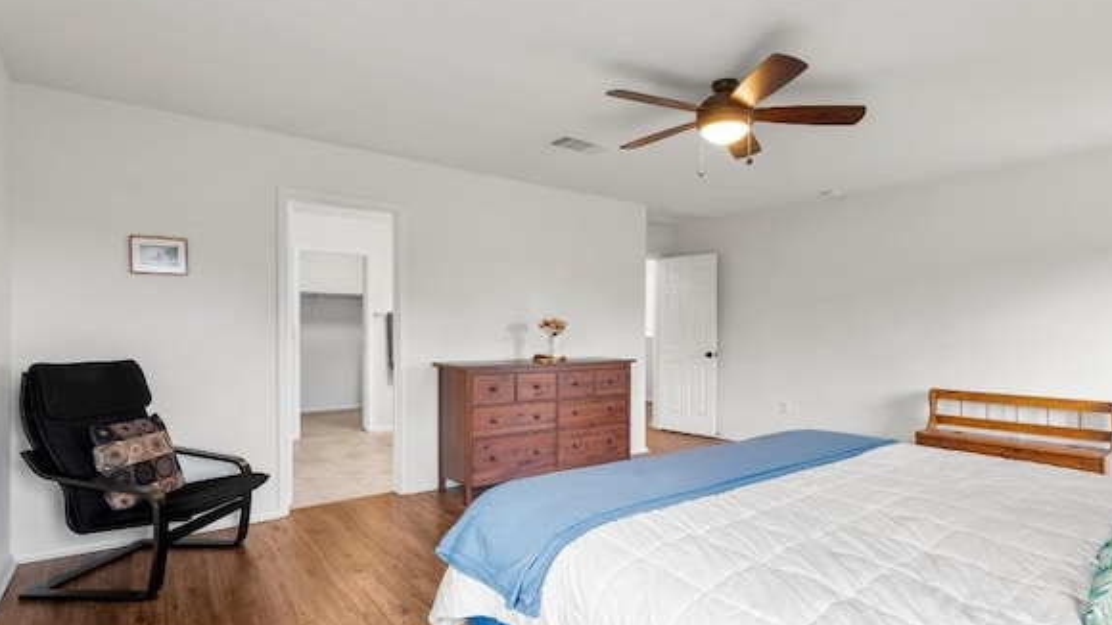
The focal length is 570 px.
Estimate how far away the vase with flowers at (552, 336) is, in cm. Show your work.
Endpoints: (552, 317), (549, 362)
Real span ≈ 38.4 cm
Apparent span = sqrt((552 - 549)^2 + (362 - 317)^2) = 45 px
Distance from the camera = focal length * real span / apparent span = 570 * 38.4 / 45 = 486.4 cm
